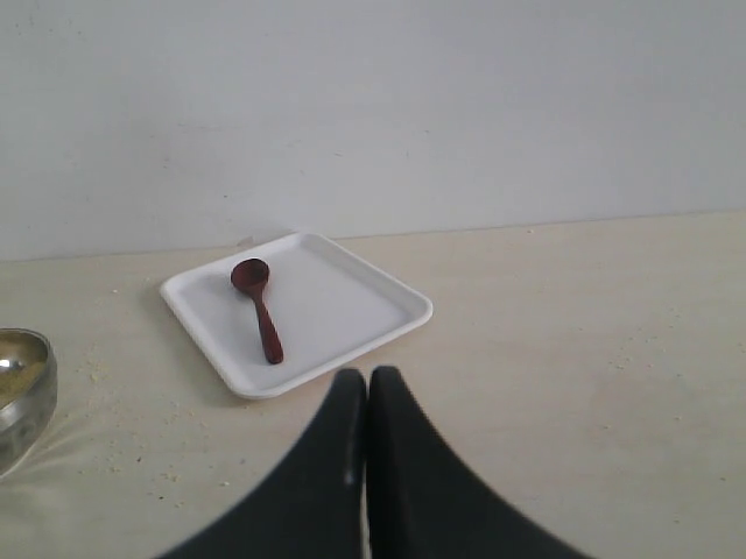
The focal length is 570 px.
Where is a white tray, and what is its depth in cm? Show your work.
Location: (335, 308)
Edge pixels: (200, 348), (373, 266)
Size in the image = √((373 - 200)² + (348 - 266)²) = 191 px
True size ≈ 19.5 cm
Depth = focal length × true size / size in the image = 570 × 19.5 / 191 = 58.2 cm
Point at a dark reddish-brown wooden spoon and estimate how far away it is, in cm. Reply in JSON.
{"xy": [250, 276], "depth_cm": 60.6}
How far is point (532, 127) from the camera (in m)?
0.630
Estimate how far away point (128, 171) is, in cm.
67.3
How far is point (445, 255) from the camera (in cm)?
63.6
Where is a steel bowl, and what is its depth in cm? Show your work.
Location: (27, 358)
Edge pixels: (28, 331), (28, 448)
Size in the image = 448 - 331 = 117 px
True size ≈ 9.1 cm
Depth = focal length × true size / size in the image = 570 × 9.1 / 117 = 44.3 cm
